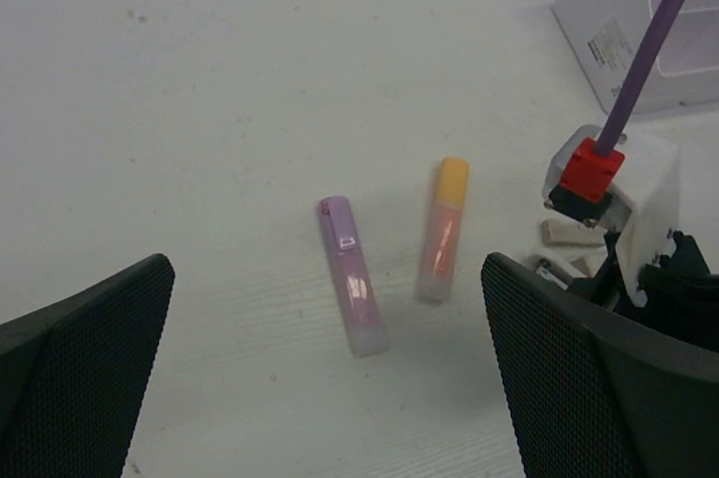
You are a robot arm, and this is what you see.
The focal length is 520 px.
Treating the picture as a map oriented with south at the top, which is further south: the orange highlighter seen at (443,232) or the lilac highlighter seen at (365,330)?
the orange highlighter
Would pulling the white organiser box seen at (712,59) to the left bring it closer to the centre of the photo?
yes
Treating the image as a 2D array with row 0 at the bottom, is the orange highlighter seen at (443,232) in a lower-numbered row than the lilac highlighter seen at (365,330)?
no
Would the part of the white organiser box seen at (712,59) survive a crop that discards the right half of the image?
no
